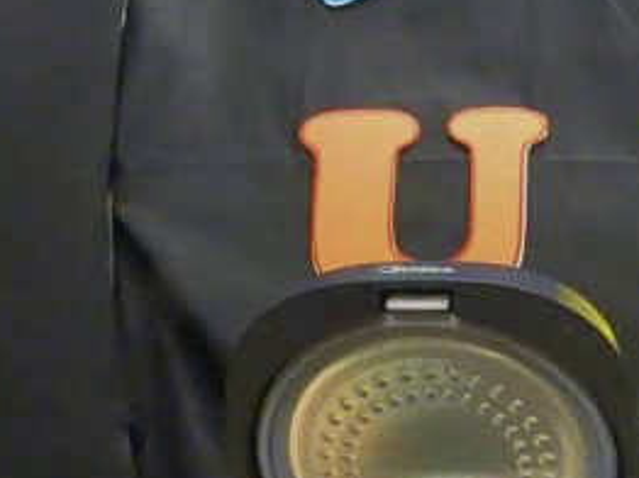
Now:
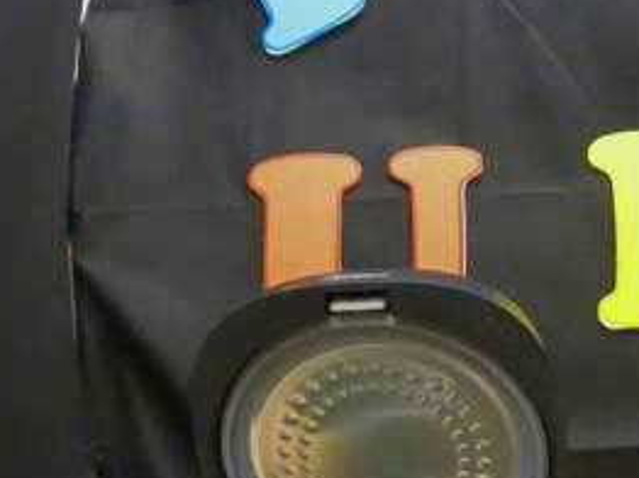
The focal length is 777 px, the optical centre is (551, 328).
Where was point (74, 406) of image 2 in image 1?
[107, 366]
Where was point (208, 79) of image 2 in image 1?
[261, 28]
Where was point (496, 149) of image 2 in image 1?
[562, 114]
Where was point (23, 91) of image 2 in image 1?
[66, 39]
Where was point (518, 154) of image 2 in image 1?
[585, 120]
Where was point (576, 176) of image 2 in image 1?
out of view
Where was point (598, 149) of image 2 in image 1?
out of view
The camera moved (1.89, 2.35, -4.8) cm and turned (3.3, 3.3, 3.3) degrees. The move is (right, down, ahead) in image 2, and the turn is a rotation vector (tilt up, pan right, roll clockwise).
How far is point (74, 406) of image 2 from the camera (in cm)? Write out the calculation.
Same point in image 1: (107, 366)
Lens distortion: too large to triangulate
Estimated depth ≈ 91.7 cm
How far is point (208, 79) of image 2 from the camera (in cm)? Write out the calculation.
Same point in image 1: (261, 28)
Lens distortion: too large to triangulate
Estimated depth ≈ 100.1 cm
